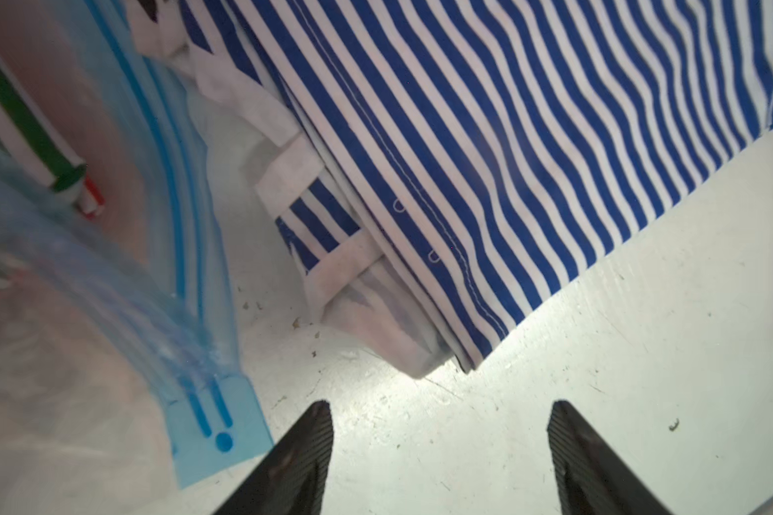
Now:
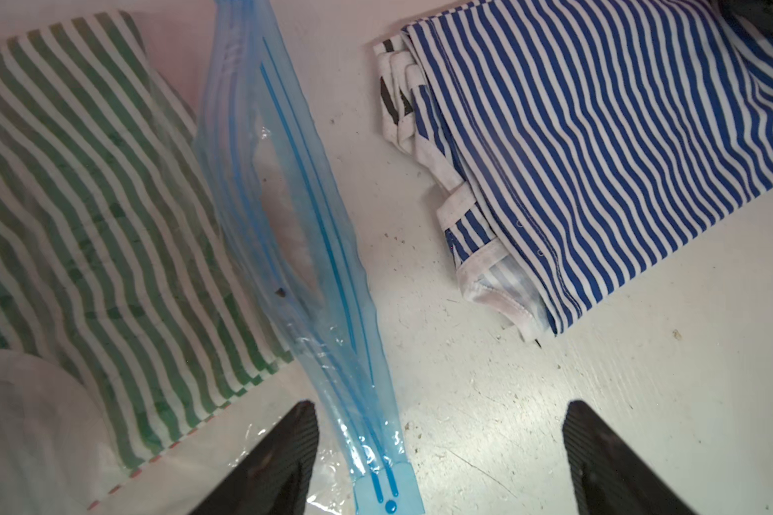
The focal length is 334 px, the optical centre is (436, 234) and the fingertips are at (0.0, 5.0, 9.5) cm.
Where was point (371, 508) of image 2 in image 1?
[196, 446]
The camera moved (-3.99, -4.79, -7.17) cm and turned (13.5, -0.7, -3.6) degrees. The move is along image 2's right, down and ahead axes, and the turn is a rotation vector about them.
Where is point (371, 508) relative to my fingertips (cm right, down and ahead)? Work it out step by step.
Match in image 1: (196, 446)
Lens distortion: small
Corrected for the turn = (196, 446) rotated by (-13.5, 0.7, 3.6) degrees = (136, 555)
Shift in x = 136 - 371 = -235 px
Pixels from centre = 136 - 436 = -300 px
Depth = (focal length × move right - pixels from centre × move ahead) / shift = (334 × (-3.99) - (-300) × (-7.17)) / (-235) = (-1332.66 - 2151) / (-235) = -3483.66 / (-235) = 14.8 cm
Right of the camera ≈ -2.9 cm
Down from the camera ≈ 11.4 cm
From the fingertips = (right, down, depth) - fingertips = (-2.9, 11.4, 14.8) - (0.0, 5.0, 9.5) = (-2.9, 6.4, 5.3) cm
Would closing now pinch that exact spot? no
